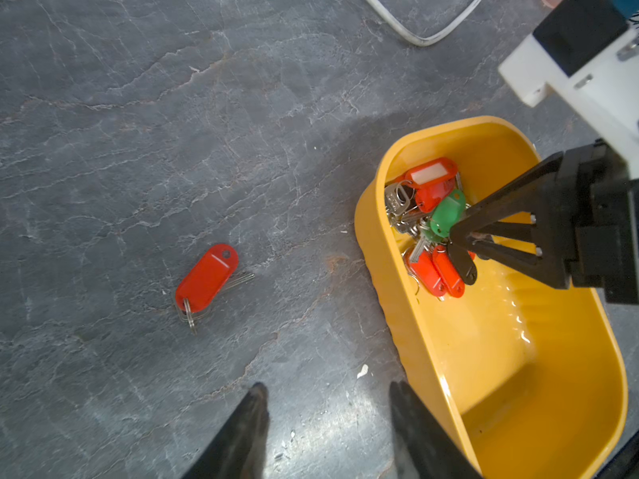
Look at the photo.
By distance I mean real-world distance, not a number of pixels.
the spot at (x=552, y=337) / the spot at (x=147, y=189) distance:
355 millimeters
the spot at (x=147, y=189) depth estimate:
189 millimeters
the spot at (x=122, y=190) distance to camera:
185 millimeters
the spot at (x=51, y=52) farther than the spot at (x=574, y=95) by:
53 millimeters
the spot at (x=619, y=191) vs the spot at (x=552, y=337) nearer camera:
The spot at (x=619, y=191)
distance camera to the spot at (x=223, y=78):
219 millimeters
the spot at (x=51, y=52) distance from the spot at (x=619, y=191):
341 millimeters
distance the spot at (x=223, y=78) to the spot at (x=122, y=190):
111 millimeters
